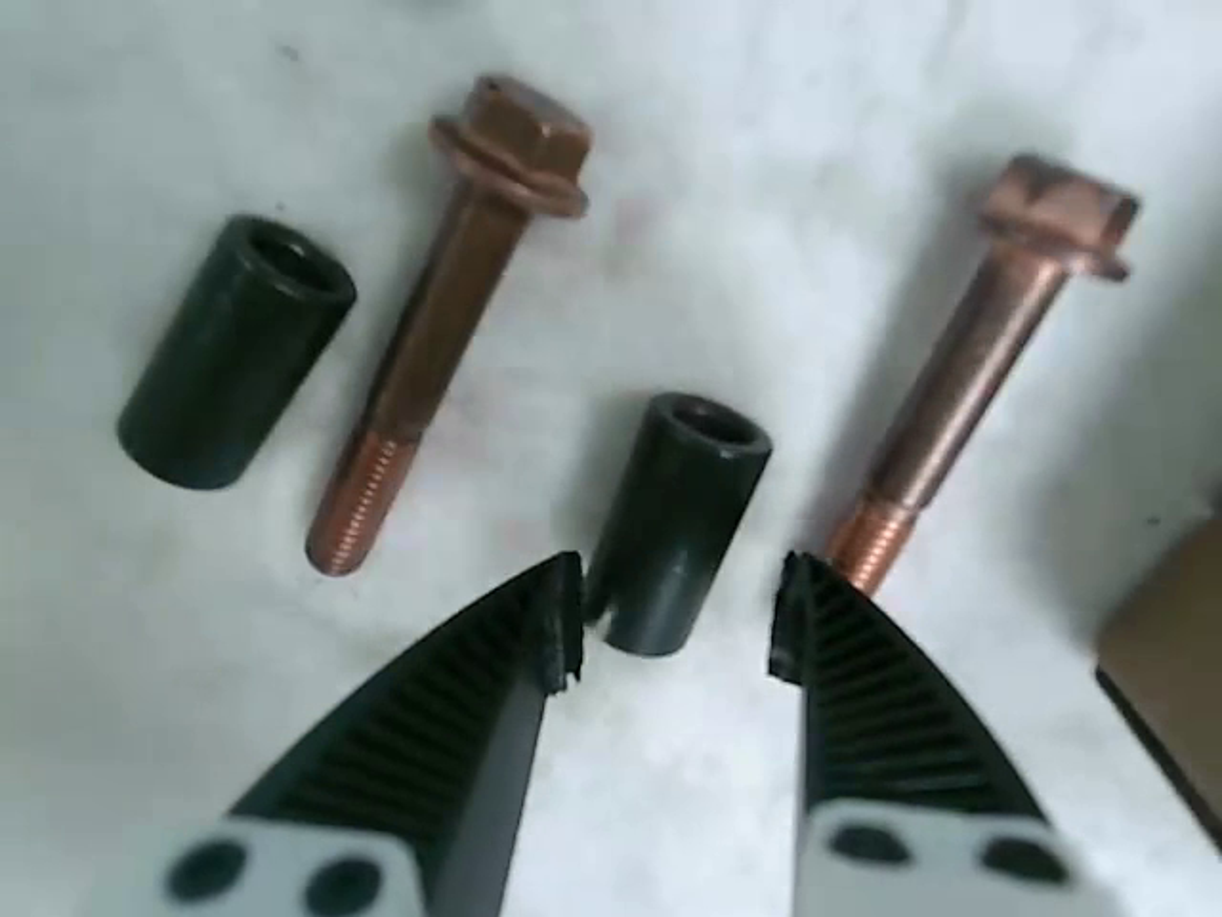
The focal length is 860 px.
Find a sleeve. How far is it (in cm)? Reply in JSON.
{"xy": [682, 501], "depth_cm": 11.7}
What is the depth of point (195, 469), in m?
0.12
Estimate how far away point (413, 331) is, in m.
0.11
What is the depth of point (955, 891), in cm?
6.9
